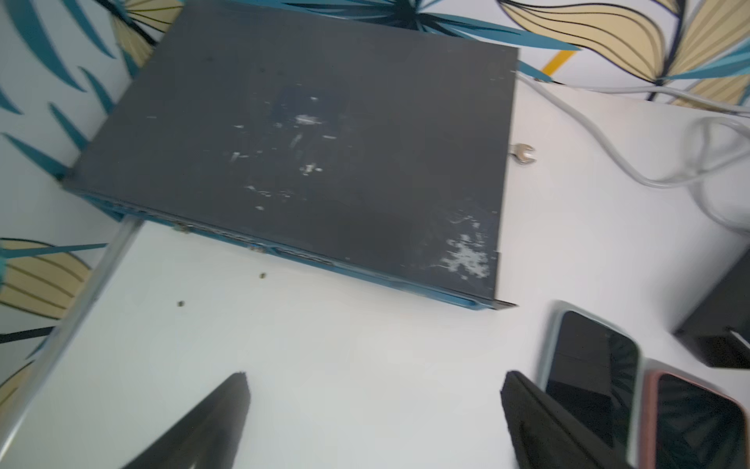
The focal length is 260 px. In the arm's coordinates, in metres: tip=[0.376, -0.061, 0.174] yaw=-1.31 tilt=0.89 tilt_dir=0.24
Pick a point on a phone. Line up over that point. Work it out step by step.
Phone: pixel (673, 428)
Going straight down, the gripper lands at: (368, 367)
Offset right in the image ≈ 0.251 m
Offset up in the image ≈ -0.042 m
Image right, in the arm's axes = (cos(yaw), sin(yaw)) = (cos(-1.31), sin(-1.31)) = (0.258, -0.966)
Image up, in the arm's axes = (-sin(yaw), cos(yaw)) = (0.966, 0.258)
Move = offset right × image right + offset up × image up = 0.251 × (0.258, -0.966) + (-0.042) × (0.966, 0.258) = (0.024, -0.253) m
Goal = tip + move = (0.376, -0.061) + (0.024, -0.253) = (0.400, -0.314) m
Length of the move = √(0.024² + (-0.253)²) = 0.254 m
Already lined up (within 0.02 m)? 0.254 ≥ 0.02, so no
